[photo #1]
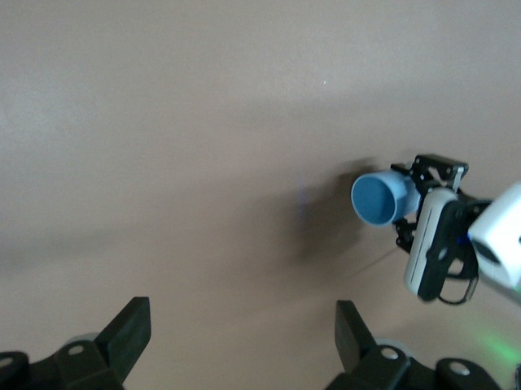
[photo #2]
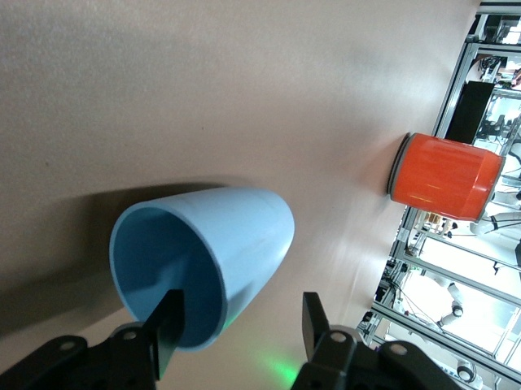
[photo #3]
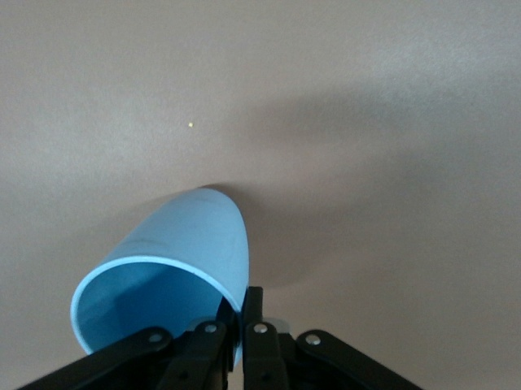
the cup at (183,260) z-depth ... 12 cm
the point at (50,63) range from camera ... 21 cm
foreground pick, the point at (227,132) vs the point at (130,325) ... The point at (130,325)
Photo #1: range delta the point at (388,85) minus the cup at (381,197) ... 7 cm
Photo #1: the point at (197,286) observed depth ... 47 cm
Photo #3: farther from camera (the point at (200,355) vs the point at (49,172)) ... The point at (49,172)
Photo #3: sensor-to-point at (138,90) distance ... 21 cm
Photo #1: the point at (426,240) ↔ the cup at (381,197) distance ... 12 cm
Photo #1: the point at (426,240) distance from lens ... 28 cm
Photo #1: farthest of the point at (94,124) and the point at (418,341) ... The point at (418,341)
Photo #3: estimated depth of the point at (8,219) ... 23 cm
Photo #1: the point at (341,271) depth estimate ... 53 cm
